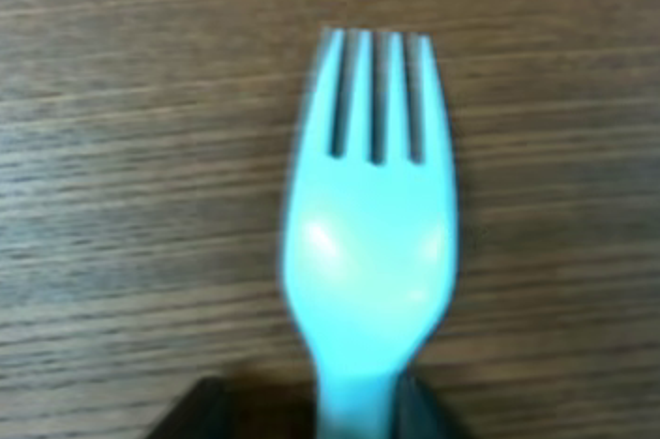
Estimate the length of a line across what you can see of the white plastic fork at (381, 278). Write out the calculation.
Real size ≈ 2.6 cm
Edge pixels: (282, 278), (452, 278)
Size in pixels = 452 − 282 = 170 px
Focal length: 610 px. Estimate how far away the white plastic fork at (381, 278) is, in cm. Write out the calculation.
Distance from the camera = focal length × real size ÷ size in pixels = 610 × 2.6 ÷ 170 = 9.3 cm
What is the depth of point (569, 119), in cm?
10.6
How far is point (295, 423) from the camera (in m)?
0.10
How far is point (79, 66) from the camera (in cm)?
10.4
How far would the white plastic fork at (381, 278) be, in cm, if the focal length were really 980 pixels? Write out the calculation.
Distance from the camera = focal length × real size ÷ size in pixels = 980 × 2.6 ÷ 170 = 15.0 cm
